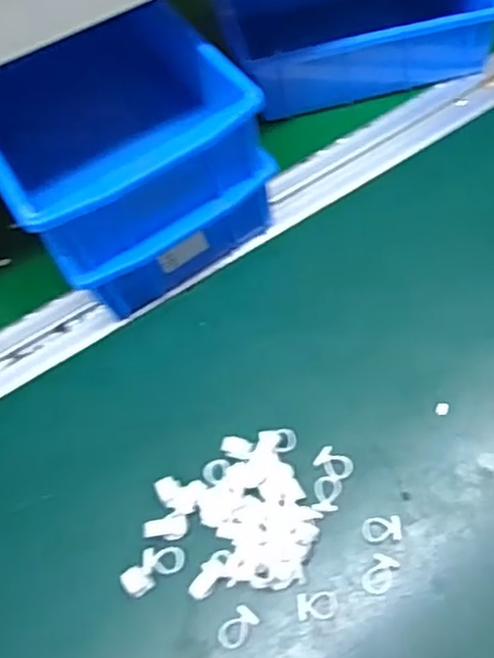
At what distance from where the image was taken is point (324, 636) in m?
0.353

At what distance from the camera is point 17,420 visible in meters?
0.450

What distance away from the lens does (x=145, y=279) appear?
1.377 ft

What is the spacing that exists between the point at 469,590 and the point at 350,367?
0.136 m

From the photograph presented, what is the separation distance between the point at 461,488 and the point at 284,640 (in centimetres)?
11.6

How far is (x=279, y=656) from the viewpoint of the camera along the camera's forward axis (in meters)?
0.352

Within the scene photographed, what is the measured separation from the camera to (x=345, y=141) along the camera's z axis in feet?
1.600

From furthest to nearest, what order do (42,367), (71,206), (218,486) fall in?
(42,367)
(218,486)
(71,206)

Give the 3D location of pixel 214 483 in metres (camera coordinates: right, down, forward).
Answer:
(-0.014, 0.080, 0.382)

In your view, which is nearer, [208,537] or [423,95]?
[208,537]

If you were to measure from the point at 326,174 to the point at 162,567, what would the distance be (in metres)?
0.268

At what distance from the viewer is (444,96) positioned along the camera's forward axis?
1.626 feet

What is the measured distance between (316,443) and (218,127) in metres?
0.180

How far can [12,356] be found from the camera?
0.456 m

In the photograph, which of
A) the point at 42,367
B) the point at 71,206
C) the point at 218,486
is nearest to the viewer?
the point at 71,206

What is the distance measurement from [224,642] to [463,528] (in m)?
0.131

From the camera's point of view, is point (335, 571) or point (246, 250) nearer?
point (335, 571)

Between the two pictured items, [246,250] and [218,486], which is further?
[246,250]

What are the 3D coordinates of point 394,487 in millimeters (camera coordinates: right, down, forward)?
(81, 84, 371)

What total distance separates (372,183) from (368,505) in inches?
8.61

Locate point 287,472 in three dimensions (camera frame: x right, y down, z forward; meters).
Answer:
(0.025, 0.075, 0.379)

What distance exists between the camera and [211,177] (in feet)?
1.246

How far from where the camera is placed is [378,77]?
1.549ft
